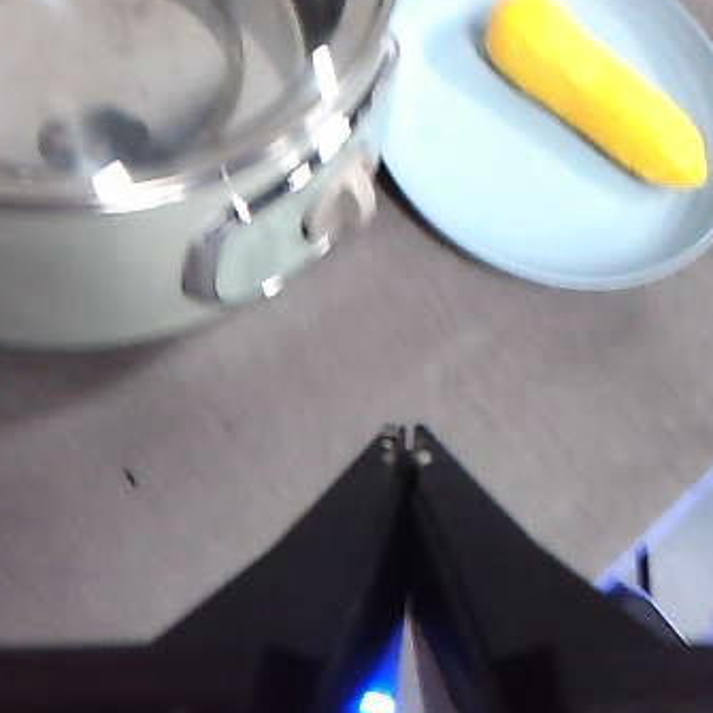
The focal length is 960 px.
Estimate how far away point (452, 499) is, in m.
0.106
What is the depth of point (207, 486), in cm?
39.1
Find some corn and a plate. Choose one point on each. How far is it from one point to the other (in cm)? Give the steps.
Corn: at (592, 84), depth ≈ 47.0 cm
Plate: at (454, 177), depth ≈ 46.6 cm
Offset in the image plane ≈ 8.1 cm
Depth offset = 47.0 - 46.6 = 0.4 cm
Total distance = sqrt(offset in the image plane^2 + depth offset^2) = sqrt(8.1^2 + 0.4^2) = 8.1 cm
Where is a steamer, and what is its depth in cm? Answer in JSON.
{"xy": [30, 264], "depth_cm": 31.0}
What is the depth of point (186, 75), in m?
0.433
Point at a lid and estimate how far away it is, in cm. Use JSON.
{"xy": [137, 7], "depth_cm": 43.7}
